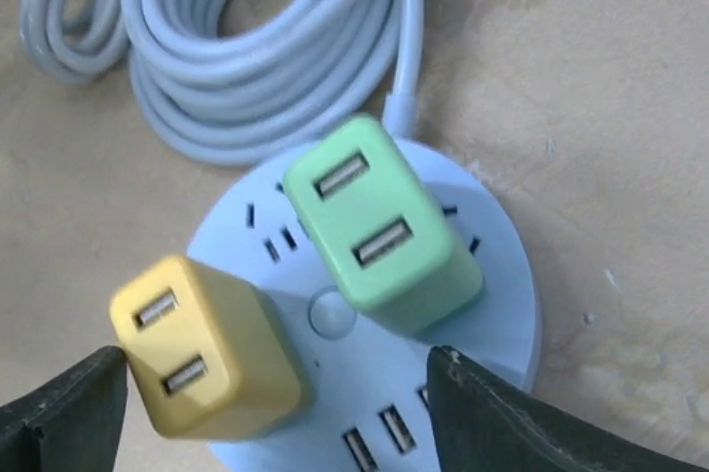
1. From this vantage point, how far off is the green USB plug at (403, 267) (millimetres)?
122mm
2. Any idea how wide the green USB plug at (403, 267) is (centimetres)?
2.5cm
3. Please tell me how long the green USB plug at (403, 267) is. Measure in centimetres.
5.1cm
